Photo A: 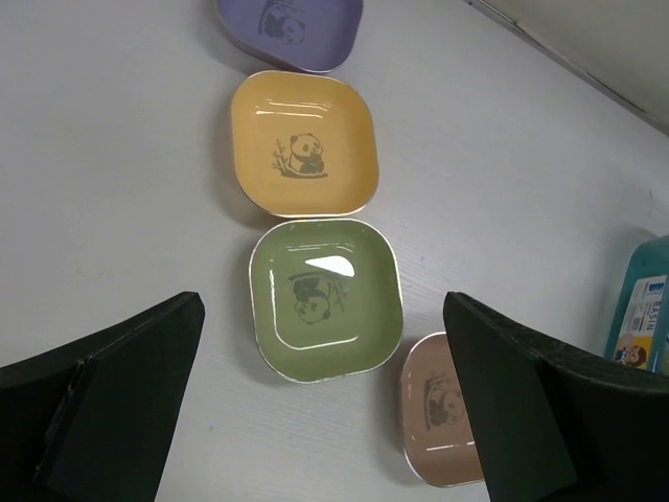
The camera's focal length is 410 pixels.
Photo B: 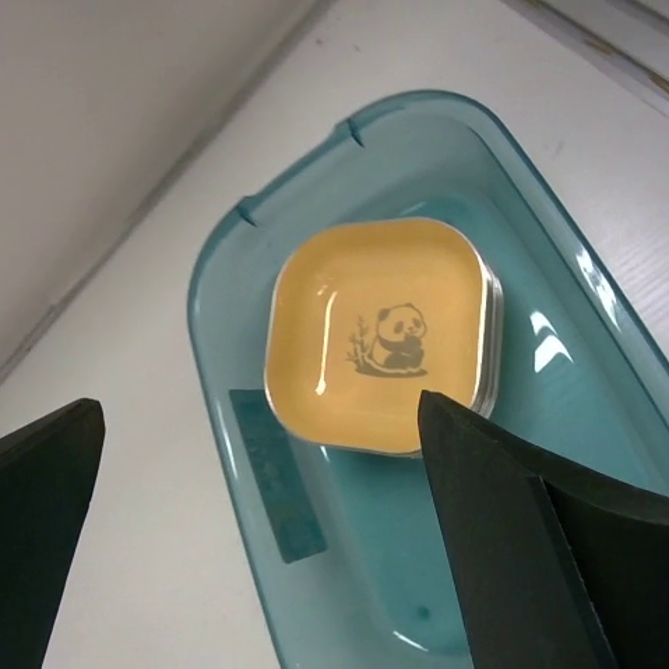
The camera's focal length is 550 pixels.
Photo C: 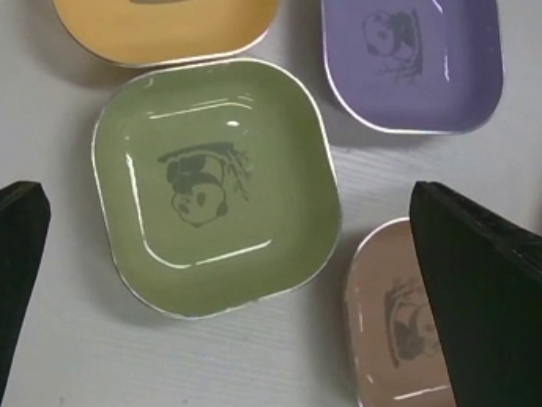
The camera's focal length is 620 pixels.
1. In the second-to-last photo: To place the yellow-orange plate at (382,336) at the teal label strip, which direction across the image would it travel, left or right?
Left.
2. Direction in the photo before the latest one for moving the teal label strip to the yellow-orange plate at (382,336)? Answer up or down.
Up.
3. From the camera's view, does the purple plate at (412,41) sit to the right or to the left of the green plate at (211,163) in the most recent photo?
Right.
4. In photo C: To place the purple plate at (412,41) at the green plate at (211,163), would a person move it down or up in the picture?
Down.
